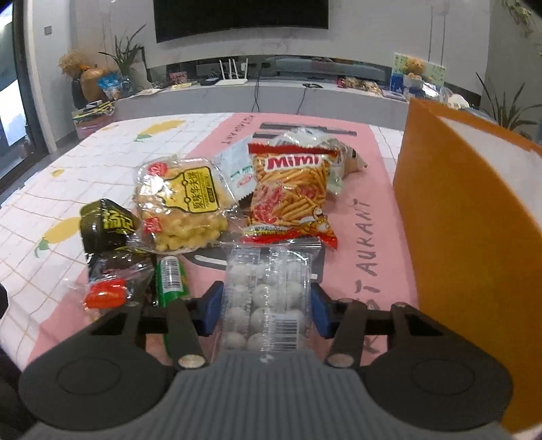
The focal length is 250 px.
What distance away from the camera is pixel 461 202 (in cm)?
11.8

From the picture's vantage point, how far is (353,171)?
298 millimetres

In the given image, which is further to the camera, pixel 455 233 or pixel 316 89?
pixel 316 89

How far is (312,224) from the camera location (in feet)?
0.636

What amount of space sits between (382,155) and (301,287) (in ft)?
0.999

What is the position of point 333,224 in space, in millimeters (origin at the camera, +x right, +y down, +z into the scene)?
(60, -3, 227)

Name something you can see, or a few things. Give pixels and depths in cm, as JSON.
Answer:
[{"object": "Mimi bag", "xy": [291, 189], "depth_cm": 19.0}]

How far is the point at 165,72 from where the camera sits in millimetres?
1603

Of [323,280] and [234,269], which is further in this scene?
[323,280]

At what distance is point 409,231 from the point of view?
0.677ft

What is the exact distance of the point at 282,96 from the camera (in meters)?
1.325

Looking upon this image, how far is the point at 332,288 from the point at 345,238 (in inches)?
2.17

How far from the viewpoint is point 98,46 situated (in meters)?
1.406

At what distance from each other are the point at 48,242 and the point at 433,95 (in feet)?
5.892

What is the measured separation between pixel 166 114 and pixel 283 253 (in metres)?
1.769

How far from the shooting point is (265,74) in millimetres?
1473

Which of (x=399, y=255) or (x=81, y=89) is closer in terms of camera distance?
(x=399, y=255)

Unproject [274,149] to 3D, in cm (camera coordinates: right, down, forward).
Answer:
(0.7, -6.9, 21.9)
